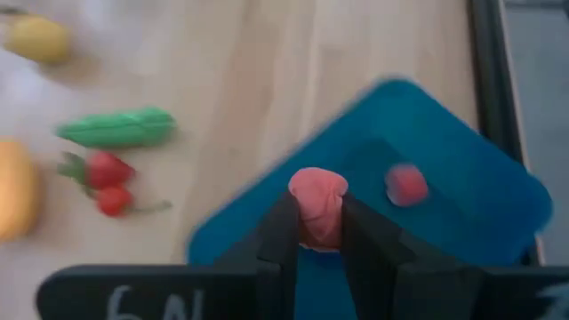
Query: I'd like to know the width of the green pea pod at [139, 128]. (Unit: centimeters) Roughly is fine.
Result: approx. 3 cm
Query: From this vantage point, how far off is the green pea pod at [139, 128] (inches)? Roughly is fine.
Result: approx. 10 in
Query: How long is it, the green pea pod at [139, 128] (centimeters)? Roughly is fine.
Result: approx. 9 cm
